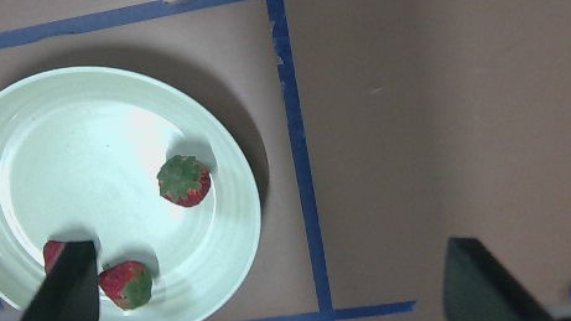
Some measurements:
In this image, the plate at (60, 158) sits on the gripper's left.
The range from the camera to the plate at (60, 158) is 14.4in.
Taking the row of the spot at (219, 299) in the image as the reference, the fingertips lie above it.
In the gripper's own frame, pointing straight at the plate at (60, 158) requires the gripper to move down.
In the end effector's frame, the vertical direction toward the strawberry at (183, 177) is down.
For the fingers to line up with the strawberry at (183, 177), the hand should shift 1.6in left.
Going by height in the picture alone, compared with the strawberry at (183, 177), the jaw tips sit lower.
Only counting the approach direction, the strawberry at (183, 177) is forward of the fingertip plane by 7.0in.
